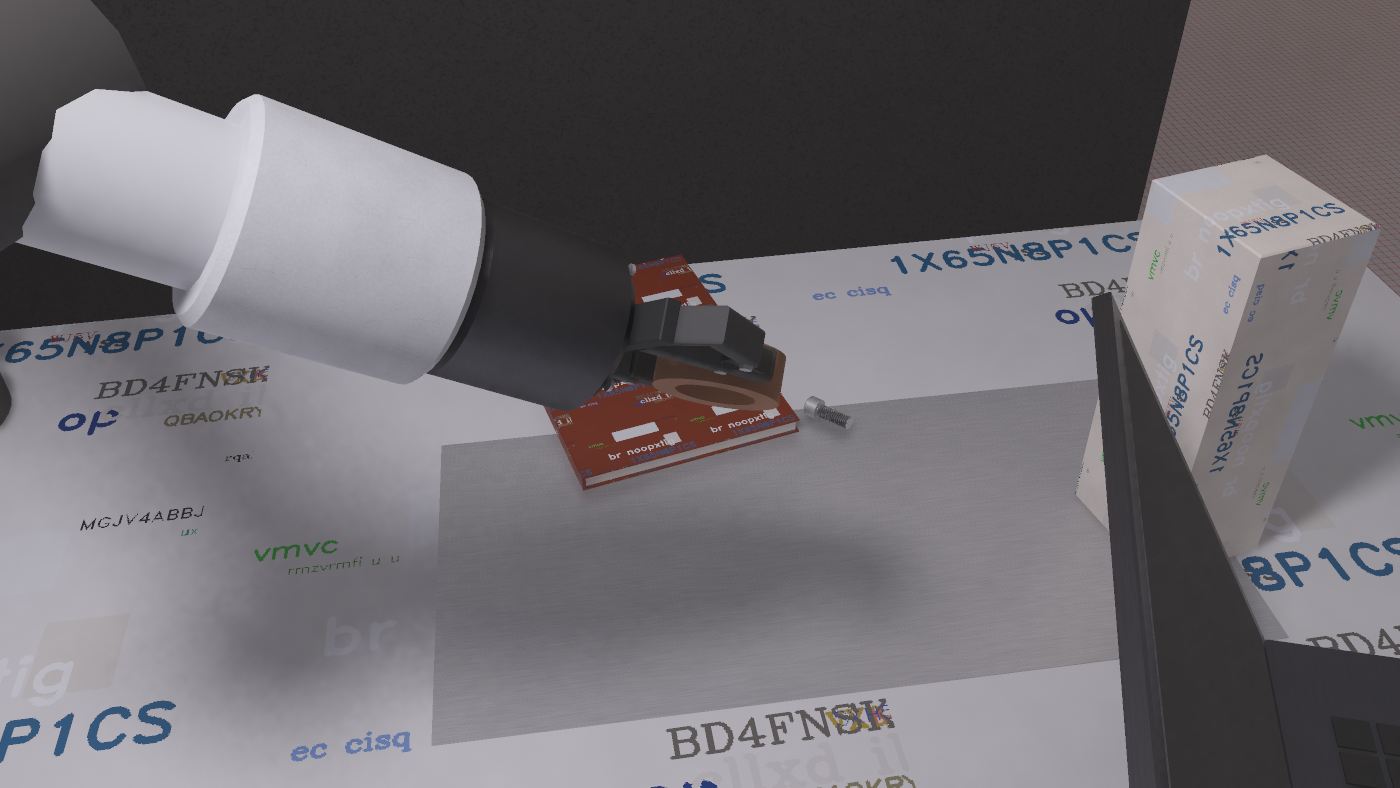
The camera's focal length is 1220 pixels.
Out of the box near (1236, 327) and the bolt near (826, 412), which is closer in? Answer in a sentence.
Answer:
Of the box near (1236, 327) and the bolt near (826, 412), the camera is closer to the box.
Tell me the distance from the camera to point (1249, 545). Tell me briefly.
Answer:
The range from the camera to point (1249, 545) is 639 millimetres.
Depth estimate for point (342, 274), please. Answer in a sentence.
Answer:
Seen from the camera, point (342, 274) lies at a depth of 359 millimetres.
Would point (200, 767) be farther from the viewpoint than point (412, 135)?
Answer:
no
depth from camera for point (581, 431)
Tell me briefly.
Answer:
Measured from the camera, point (581, 431) is 711 millimetres away.
Compute the norm of the vector from the box near (1236, 327) to the bolt near (826, 412). Answer in a sentence.
Answer:
In the real scene, the box near (1236, 327) and the bolt near (826, 412) are separated by 255 millimetres, point to point.
